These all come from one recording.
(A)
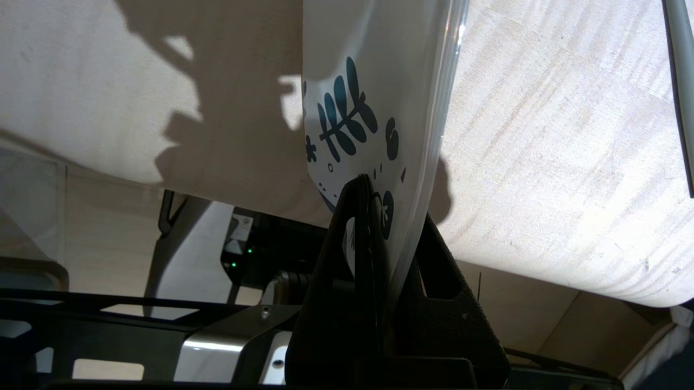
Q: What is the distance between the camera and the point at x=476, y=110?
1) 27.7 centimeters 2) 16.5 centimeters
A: 2)
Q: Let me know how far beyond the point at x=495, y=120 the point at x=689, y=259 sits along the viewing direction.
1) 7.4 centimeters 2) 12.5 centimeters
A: 1)
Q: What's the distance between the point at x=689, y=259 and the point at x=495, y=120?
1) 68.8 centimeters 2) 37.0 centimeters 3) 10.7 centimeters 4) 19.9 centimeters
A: 4)
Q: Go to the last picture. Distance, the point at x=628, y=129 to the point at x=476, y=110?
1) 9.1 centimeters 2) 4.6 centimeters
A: 1)
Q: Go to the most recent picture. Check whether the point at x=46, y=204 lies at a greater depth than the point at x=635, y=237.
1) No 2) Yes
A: 2)
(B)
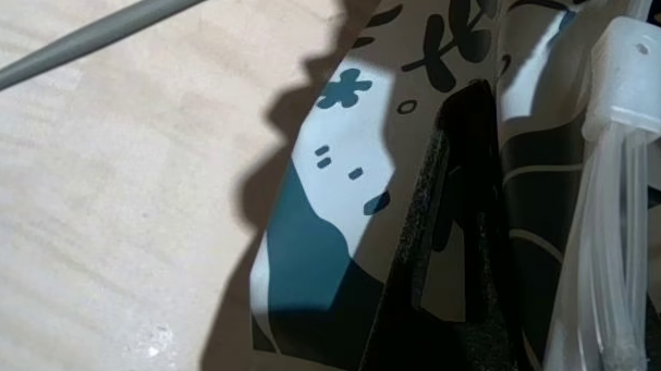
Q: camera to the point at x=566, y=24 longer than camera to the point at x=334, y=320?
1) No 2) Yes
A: 1)
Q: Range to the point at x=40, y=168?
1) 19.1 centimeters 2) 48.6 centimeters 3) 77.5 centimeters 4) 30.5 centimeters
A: 4)
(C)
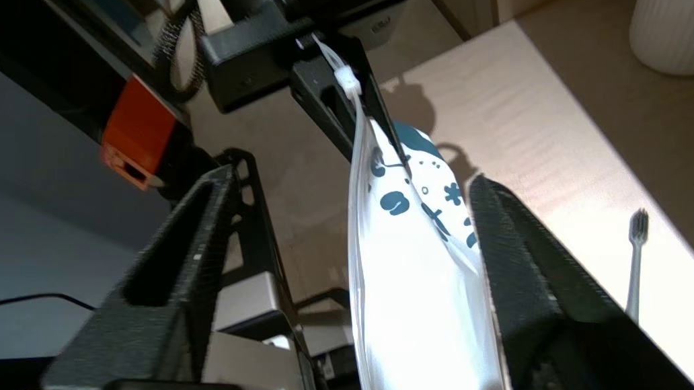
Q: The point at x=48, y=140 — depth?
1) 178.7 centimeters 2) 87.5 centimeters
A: 2)
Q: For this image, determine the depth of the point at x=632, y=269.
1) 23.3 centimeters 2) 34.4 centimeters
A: 2)
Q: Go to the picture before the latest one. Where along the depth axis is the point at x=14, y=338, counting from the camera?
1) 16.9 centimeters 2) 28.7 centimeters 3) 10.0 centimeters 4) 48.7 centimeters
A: 2)
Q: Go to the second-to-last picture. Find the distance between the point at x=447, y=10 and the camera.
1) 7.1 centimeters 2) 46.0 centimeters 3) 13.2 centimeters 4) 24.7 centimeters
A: 3)
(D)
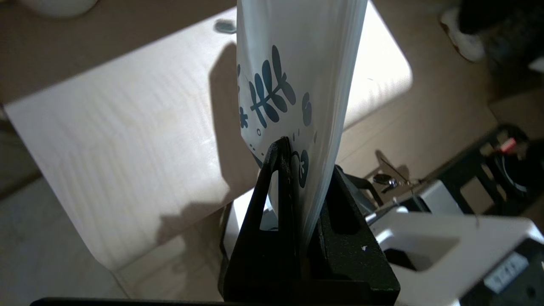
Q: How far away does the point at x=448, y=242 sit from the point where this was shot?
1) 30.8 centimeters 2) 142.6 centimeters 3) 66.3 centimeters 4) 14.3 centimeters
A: 1)
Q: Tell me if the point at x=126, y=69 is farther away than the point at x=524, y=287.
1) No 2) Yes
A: 2)
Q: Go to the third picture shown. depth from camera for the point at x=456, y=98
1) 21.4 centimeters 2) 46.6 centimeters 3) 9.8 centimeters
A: 2)
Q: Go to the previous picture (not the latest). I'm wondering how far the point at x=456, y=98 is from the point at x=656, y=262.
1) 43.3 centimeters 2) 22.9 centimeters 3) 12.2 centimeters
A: 2)
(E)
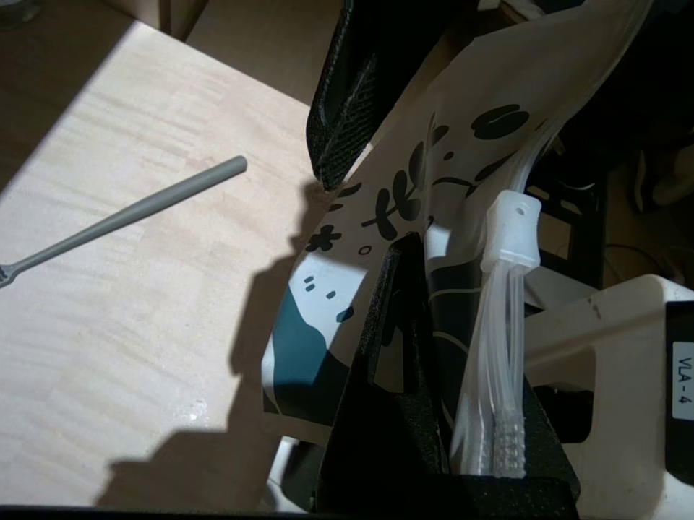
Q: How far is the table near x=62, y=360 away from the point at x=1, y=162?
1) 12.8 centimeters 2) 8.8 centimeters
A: 1)
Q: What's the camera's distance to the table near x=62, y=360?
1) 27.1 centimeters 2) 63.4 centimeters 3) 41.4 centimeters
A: 1)
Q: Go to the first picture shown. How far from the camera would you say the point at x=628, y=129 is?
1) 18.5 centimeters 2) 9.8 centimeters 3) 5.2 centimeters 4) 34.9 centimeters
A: 1)
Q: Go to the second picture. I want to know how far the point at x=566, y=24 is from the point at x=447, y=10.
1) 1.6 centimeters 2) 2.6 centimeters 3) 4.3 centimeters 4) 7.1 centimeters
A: 3)
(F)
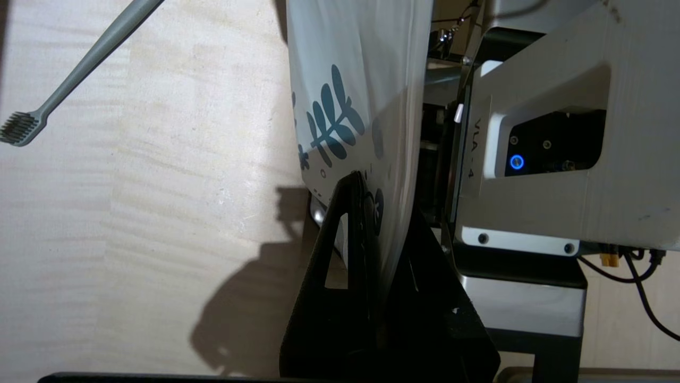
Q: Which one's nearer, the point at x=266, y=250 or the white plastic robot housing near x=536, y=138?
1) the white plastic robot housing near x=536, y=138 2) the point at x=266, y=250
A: 2)
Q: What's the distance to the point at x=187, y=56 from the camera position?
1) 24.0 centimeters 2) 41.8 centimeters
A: 1)
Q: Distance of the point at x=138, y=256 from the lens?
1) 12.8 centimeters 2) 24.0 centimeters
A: 2)
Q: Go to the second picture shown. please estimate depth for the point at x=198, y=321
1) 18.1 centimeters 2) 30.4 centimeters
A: 2)
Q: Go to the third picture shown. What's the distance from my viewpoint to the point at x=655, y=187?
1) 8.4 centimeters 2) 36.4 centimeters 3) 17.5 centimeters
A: 2)
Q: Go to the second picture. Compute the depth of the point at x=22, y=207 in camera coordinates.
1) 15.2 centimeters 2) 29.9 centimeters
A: 2)
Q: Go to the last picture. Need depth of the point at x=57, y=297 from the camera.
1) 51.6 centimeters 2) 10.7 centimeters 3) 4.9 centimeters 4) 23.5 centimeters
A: 4)
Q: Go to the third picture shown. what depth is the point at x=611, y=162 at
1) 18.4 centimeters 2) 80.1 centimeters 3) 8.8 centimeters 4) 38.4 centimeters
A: 4)
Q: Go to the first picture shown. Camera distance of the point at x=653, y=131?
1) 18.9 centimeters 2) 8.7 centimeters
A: 1)
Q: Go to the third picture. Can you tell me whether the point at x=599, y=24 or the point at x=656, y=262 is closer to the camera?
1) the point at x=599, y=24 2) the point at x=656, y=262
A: 2)
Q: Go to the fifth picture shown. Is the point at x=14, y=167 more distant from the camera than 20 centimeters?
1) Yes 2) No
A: 1)
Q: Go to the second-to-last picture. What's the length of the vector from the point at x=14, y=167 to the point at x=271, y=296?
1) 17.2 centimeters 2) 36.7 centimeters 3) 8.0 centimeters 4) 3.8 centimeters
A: 1)
